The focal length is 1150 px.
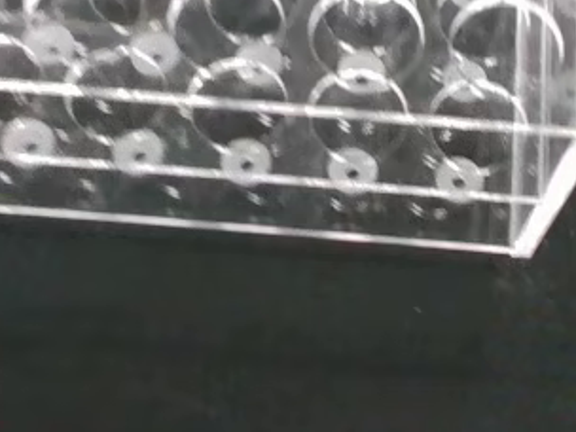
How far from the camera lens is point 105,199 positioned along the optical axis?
259mm

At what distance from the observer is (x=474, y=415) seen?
0.243 m

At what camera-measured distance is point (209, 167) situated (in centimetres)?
25.8

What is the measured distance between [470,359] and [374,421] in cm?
2.5

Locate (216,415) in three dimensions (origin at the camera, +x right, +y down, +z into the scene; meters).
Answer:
(-0.014, 0.041, 0.244)

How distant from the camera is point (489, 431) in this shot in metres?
0.242

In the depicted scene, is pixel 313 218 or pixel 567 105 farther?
pixel 313 218

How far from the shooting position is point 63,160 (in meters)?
0.259

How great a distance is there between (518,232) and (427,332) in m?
0.029

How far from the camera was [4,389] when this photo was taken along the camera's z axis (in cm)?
24.6

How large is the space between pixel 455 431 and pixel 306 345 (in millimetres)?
36

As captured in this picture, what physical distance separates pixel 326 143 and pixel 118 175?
0.047 metres

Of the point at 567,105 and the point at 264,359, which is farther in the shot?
the point at 264,359

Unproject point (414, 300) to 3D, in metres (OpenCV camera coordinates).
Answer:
(0.027, 0.018, 0.251)

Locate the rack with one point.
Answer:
(328, 71)

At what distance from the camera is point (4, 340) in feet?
0.819

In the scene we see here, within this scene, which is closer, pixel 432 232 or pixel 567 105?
pixel 567 105

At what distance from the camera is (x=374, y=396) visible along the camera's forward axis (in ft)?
0.803
